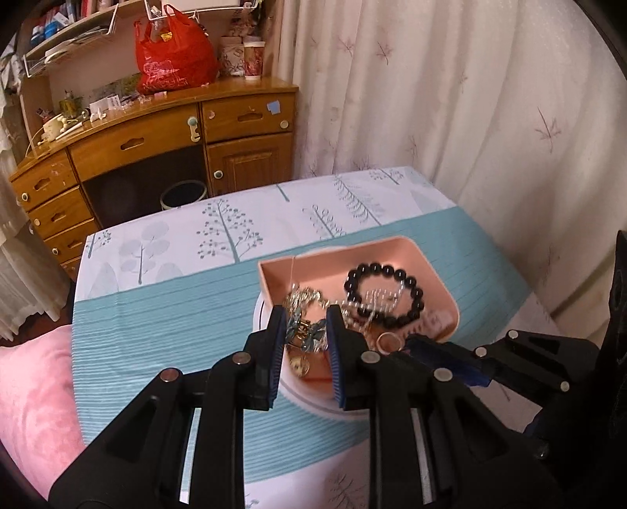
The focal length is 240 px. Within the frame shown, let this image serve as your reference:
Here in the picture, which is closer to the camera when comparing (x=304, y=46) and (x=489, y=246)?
(x=489, y=246)

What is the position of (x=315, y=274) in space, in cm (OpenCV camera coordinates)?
(0.9, 3.3, 27.8)

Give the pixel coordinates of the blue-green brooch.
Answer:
[309,333]

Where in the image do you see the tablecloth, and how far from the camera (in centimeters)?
[164, 313], 23.1 centimeters

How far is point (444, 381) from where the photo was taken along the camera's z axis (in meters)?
0.060

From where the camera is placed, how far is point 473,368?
9.8 cm

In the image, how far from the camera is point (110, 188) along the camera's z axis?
723 millimetres

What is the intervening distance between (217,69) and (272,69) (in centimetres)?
26.7

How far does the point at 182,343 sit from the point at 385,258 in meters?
0.263

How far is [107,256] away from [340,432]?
380 mm

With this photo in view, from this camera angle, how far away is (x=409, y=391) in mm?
62

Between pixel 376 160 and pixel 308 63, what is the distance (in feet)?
1.555

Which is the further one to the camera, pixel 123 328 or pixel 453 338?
pixel 453 338

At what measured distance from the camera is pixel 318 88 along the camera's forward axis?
27.54 inches

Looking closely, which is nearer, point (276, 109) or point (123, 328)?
point (123, 328)

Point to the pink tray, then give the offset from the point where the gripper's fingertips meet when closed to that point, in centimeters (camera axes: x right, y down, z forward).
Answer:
(392, 250), offset (10.8, -2.9, 16.1)

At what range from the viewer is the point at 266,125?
843 millimetres

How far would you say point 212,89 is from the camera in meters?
0.729

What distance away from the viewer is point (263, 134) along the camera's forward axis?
0.867 metres

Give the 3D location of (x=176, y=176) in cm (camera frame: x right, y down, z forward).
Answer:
(-53.9, -28.6, 85.1)
